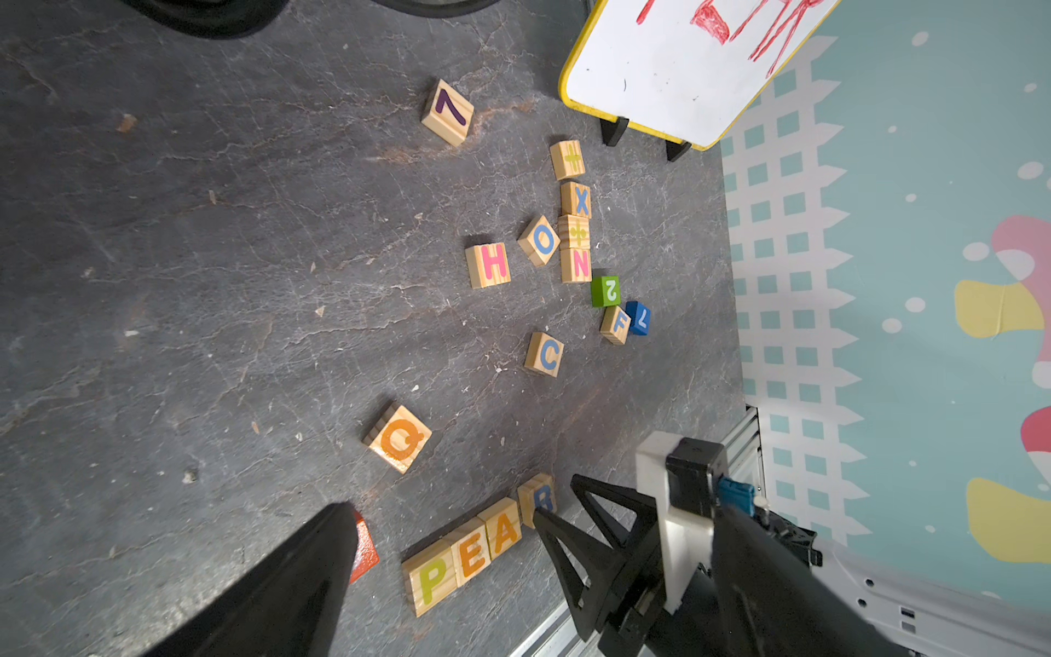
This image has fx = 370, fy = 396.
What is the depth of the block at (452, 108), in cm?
28.0
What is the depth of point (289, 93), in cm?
21.0
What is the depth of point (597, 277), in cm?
39.4
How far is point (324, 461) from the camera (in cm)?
21.6
